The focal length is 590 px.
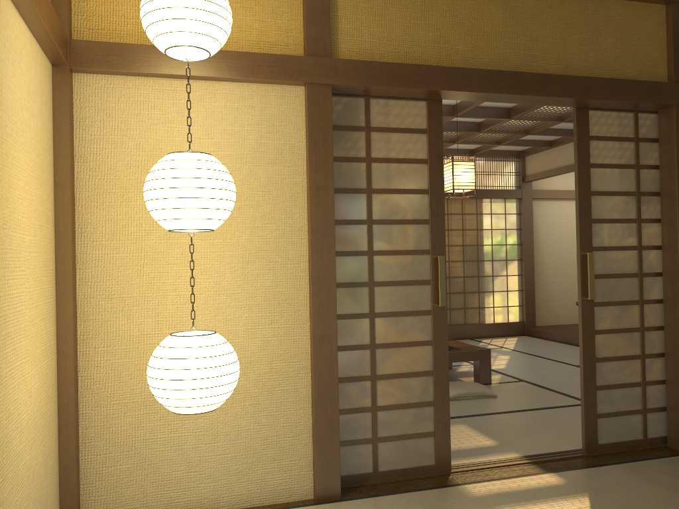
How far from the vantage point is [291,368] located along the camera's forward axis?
10.3 feet

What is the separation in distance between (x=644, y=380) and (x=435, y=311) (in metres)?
1.58

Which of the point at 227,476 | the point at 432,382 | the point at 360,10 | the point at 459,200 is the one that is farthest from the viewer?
the point at 459,200

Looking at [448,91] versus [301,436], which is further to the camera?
[448,91]

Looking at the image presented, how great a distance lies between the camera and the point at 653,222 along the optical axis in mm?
3938

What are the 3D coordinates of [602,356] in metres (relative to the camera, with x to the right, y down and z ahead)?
(1.71, 0.66, 3.82)

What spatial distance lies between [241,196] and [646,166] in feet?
8.91

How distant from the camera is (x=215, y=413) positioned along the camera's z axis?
304 centimetres

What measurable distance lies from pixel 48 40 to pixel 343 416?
238 centimetres

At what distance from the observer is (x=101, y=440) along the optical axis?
2.89 m

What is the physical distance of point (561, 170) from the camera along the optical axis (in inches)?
338

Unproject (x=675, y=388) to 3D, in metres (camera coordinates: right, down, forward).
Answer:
(2.18, 0.87, 3.82)

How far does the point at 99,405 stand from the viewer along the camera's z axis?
114 inches

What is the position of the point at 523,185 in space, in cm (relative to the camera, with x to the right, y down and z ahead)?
(298, -111, 952)

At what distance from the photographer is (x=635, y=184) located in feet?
12.8

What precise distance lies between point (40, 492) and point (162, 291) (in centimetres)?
103

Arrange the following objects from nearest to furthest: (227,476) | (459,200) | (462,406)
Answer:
(227,476)
(462,406)
(459,200)

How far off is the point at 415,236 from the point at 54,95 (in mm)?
2036

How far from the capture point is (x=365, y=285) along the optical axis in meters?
3.39

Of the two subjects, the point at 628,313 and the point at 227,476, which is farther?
the point at 628,313

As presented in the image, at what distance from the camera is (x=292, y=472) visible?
314 centimetres

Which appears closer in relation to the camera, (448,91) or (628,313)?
(448,91)

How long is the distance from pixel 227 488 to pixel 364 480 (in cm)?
79
